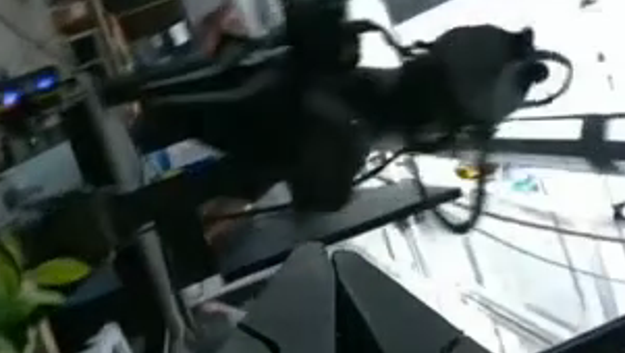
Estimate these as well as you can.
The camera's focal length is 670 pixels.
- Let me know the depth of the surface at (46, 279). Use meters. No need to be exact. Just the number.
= 0.32
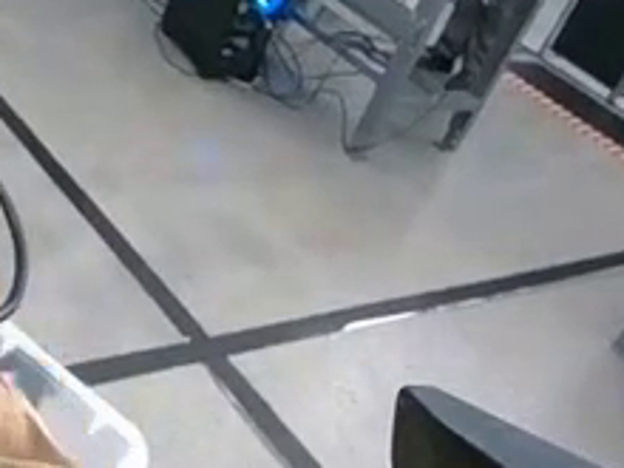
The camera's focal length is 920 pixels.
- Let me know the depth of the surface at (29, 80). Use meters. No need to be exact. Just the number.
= 3.19
